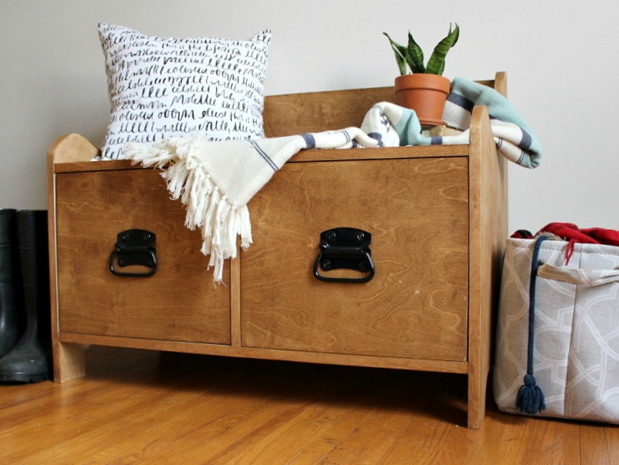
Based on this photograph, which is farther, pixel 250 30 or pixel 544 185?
pixel 250 30

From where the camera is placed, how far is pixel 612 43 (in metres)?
1.40

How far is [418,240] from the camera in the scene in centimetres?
107

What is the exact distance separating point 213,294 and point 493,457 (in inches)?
23.2

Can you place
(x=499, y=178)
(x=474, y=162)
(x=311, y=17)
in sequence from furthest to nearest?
(x=311, y=17)
(x=499, y=178)
(x=474, y=162)

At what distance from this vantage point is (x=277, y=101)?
1.64m

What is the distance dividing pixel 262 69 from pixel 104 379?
817 millimetres

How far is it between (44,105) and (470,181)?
1547mm

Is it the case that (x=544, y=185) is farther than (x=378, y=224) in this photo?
Yes

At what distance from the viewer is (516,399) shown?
3.51 ft

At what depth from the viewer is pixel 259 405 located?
1179mm

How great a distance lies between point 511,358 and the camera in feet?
3.62

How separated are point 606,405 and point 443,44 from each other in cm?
78

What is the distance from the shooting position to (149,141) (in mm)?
1399

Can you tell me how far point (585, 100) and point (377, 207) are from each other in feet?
2.17

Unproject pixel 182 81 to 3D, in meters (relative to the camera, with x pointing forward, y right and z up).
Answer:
(1.44, -0.29, 0.35)

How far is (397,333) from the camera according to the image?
1.09 m

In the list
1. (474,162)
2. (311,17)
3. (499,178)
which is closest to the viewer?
(474,162)

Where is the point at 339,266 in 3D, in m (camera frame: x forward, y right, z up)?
(1.12, 0.05, -0.06)

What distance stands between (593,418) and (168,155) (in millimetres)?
884

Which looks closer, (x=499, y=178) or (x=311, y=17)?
(x=499, y=178)

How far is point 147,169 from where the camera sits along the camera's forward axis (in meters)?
1.27

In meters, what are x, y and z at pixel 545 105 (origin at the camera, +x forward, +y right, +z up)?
(1.46, 0.55, 0.30)
